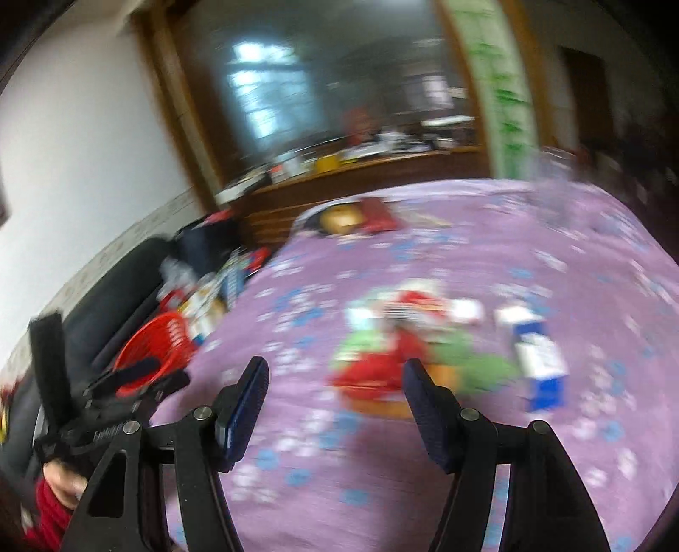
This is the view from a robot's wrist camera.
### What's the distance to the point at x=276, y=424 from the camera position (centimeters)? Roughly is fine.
Roughly 25 centimeters.

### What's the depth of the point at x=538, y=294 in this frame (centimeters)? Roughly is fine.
Roughly 27 centimeters.

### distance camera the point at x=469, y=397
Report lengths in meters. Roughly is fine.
Roughly 0.20 meters.

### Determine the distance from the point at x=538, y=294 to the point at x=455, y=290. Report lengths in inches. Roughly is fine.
Roughly 5 inches.

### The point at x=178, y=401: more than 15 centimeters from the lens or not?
Yes.

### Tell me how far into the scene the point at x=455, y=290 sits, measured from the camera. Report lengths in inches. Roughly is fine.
Roughly 13 inches.

